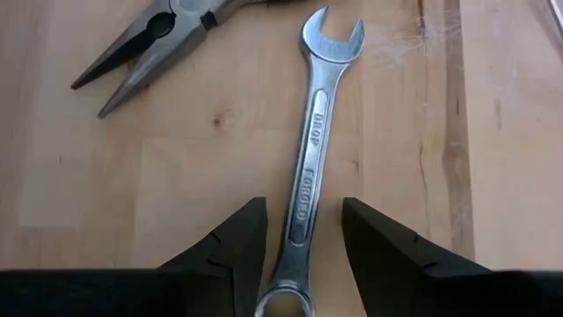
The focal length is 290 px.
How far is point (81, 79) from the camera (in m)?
0.102
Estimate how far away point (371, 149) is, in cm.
10.3
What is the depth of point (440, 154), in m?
0.104
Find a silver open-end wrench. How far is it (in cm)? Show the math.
Location: (331, 55)
Opposite edges: (290, 293), (332, 41)
Size in the image = √((332 - 290)² + (293 - 41)²) = 255 px
True size ≈ 9.0 cm
Depth = focal length · true size / size in the image = 290 · 9.0 / 255 = 10.2 cm
